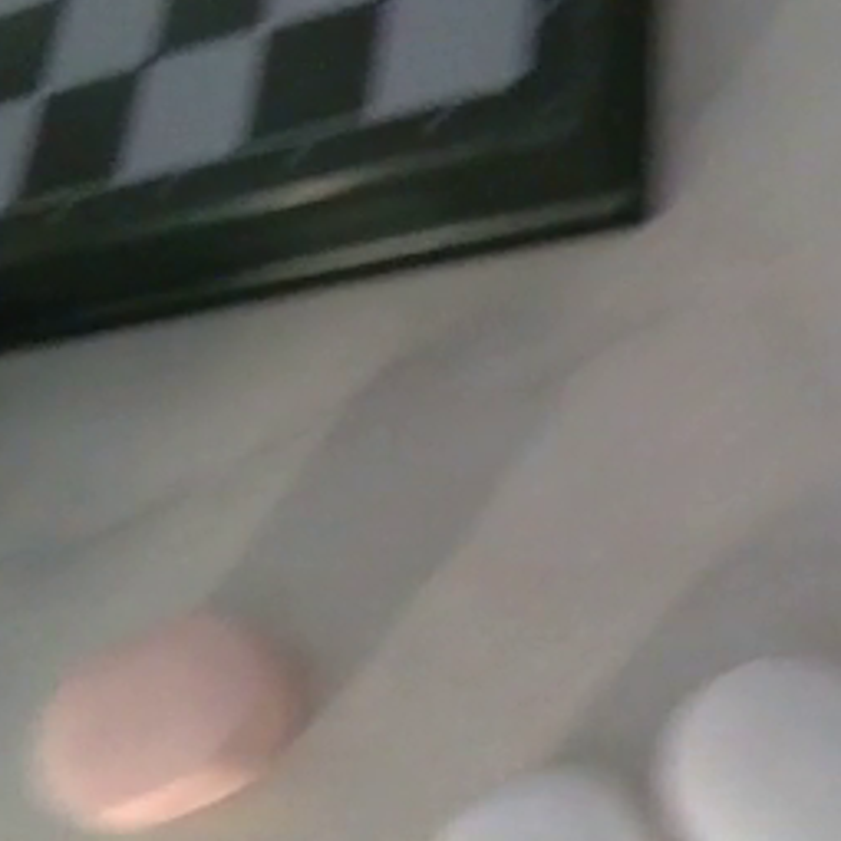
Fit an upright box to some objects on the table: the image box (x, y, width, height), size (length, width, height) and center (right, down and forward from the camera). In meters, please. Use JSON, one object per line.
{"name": "pink oval soap", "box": [36, 613, 264, 218], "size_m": [0.060, 0.038, 0.026], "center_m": [-0.054, 0.073, 0.306]}

